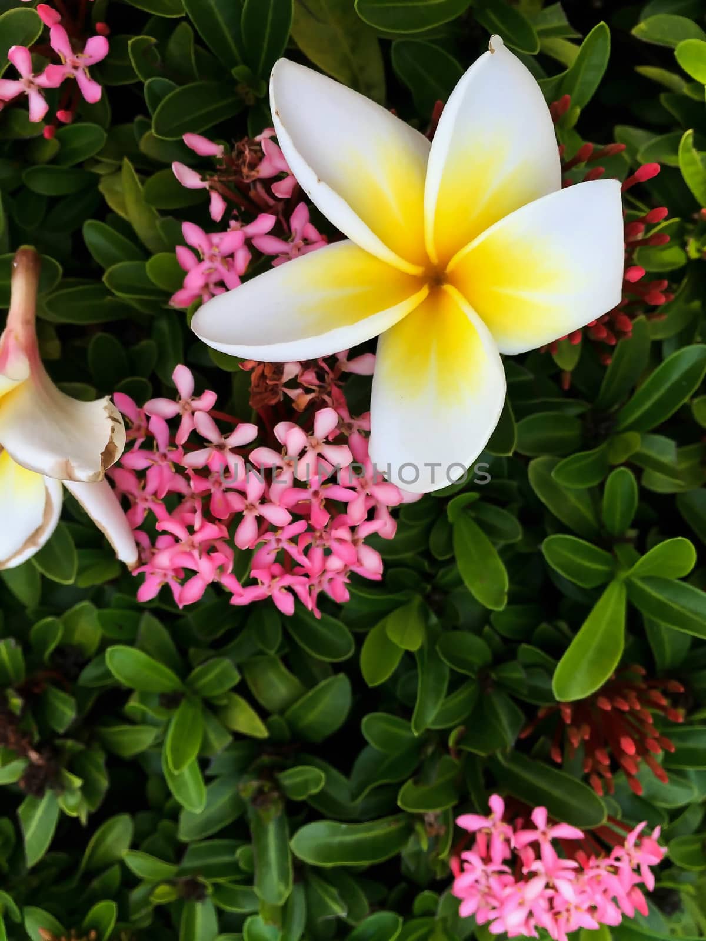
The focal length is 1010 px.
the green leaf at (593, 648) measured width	0.011 m.
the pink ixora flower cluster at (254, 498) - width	0.058 m.
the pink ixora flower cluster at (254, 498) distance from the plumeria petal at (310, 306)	0.039 m.
